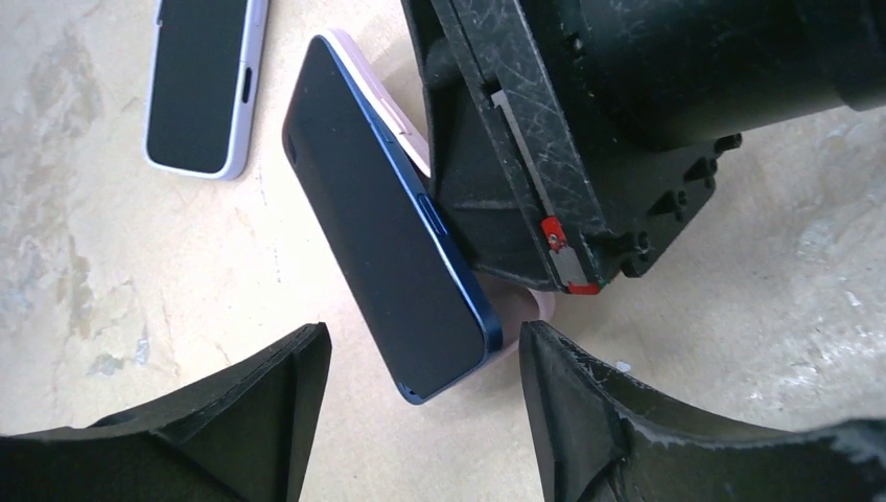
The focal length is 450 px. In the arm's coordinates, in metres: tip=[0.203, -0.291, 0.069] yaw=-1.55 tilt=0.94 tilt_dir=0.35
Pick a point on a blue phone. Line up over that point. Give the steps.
Blue phone: at (425, 309)
Where the gripper would land: (435, 328)
Error right in the picture ≈ -0.004 m
Error up in the picture ≈ 0.007 m
Picture right, in the arm's axes = (cos(yaw), sin(yaw)) = (cos(-1.55), sin(-1.55)) = (0.021, -1.000)
Picture up, in the arm's axes = (-sin(yaw), cos(yaw)) = (1.000, 0.021)
Move = error right * picture right + error up * picture up = -0.004 * (0.021, -1.000) + 0.007 * (1.000, 0.021) = (0.007, 0.004) m
Goal = tip + move = (0.203, -0.291) + (0.007, 0.004) = (0.210, -0.287) m
Length of the move = sqrt(0.007^2 + 0.004^2) = 0.008 m
Already lined up (within 0.02 m)? 0.008 < 0.02, so yes
